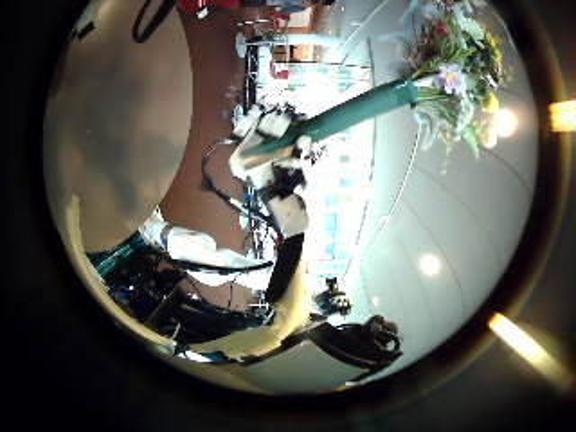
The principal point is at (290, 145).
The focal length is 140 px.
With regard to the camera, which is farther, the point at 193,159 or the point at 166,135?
the point at 193,159

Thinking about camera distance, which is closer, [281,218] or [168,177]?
[281,218]

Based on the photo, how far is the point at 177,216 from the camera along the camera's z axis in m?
1.079

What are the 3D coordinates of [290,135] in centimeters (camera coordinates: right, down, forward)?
(0.1, -1.5, 19.5)

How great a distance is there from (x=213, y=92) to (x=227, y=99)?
1.546ft

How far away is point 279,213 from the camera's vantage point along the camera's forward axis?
0.152 meters

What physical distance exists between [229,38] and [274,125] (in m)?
2.950

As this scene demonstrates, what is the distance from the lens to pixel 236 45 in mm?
2333

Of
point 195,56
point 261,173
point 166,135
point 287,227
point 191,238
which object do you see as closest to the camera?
point 287,227

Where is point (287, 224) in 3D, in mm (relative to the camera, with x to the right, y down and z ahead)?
(-4, 93, 150)

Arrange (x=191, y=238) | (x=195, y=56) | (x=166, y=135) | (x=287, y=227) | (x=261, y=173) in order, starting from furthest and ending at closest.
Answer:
(x=195, y=56) → (x=166, y=135) → (x=191, y=238) → (x=261, y=173) → (x=287, y=227)

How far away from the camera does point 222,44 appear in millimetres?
1822

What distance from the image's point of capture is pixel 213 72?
1.734m

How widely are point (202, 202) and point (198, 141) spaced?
0.827m

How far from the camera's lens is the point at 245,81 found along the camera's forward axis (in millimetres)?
3022

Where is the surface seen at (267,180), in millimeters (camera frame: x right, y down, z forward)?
(-35, 52, 200)

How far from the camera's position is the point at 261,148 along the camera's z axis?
0.204 metres

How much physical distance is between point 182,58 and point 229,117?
206.8 cm

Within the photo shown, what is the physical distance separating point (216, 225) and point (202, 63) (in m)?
2.417

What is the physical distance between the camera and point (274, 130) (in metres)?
0.181

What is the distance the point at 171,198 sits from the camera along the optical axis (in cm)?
105.2

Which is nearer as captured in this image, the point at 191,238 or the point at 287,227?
the point at 287,227

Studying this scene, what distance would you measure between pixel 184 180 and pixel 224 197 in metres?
1.429
